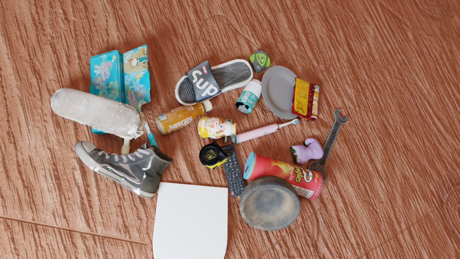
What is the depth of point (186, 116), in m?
0.917
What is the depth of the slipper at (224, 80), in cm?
100.3
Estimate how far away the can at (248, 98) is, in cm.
101.6
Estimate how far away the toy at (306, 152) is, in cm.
102.2
